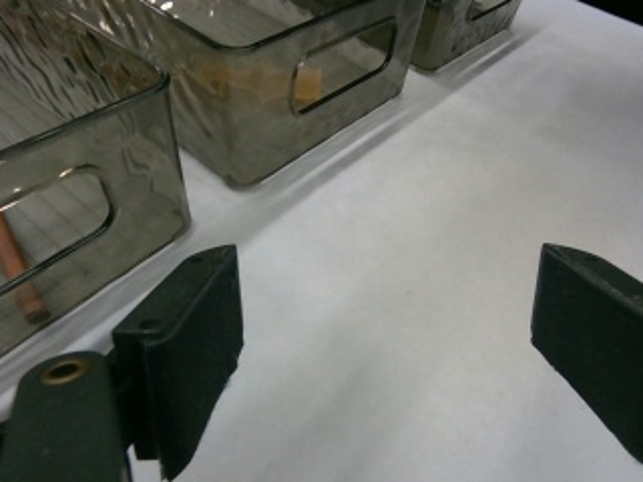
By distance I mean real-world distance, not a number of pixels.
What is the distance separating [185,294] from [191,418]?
0.069 feet

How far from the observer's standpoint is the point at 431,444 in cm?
15.6

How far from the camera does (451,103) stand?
0.30 m

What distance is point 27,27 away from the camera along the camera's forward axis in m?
0.21

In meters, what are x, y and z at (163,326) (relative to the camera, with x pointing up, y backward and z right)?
(-0.013, -0.069, -0.024)

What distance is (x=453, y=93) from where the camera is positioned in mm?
309

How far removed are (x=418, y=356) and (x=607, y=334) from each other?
10.9cm

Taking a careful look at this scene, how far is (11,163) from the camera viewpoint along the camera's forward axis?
0.12m

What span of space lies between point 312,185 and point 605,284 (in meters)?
0.17

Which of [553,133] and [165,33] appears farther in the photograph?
[553,133]

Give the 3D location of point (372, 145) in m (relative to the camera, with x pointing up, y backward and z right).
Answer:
(0.058, -0.262, 0.031)

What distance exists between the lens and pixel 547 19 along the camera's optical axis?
0.41 metres

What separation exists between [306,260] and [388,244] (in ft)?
0.14

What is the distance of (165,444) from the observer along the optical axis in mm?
70

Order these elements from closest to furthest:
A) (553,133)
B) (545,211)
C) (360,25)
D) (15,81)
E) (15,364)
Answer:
(15,364), (360,25), (545,211), (15,81), (553,133)

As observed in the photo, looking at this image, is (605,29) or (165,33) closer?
(165,33)

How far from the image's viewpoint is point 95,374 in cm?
6.4
